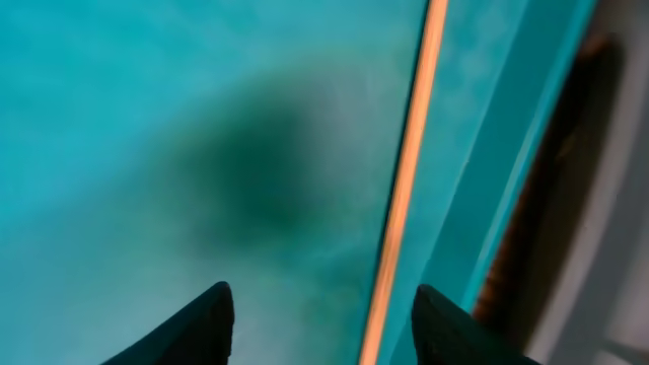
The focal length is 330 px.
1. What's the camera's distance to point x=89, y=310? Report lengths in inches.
4.8 inches
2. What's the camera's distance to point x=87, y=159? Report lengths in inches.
4.6 inches
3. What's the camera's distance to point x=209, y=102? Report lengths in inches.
4.7 inches
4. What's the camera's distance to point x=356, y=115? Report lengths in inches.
5.0 inches
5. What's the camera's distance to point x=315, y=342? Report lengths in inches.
5.3 inches
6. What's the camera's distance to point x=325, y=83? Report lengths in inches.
4.9 inches
